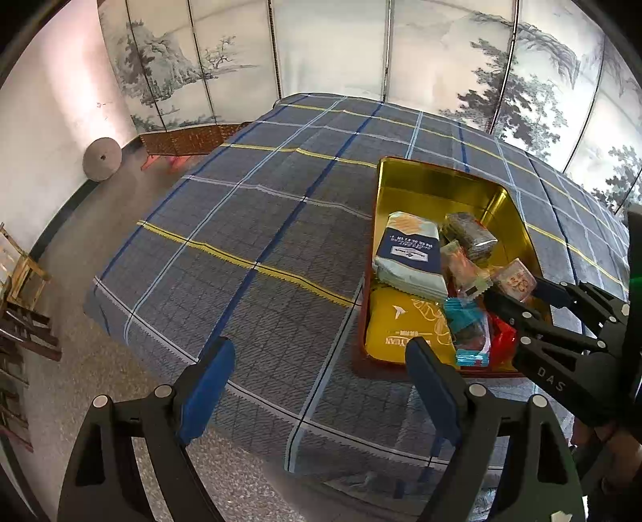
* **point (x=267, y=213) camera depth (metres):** 0.28
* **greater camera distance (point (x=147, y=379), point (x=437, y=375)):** point (x=147, y=379)
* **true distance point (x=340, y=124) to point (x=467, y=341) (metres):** 0.44
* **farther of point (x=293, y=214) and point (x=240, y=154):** point (x=240, y=154)
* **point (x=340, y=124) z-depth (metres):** 0.42
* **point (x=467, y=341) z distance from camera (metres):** 0.15
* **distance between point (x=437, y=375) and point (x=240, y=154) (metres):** 0.42
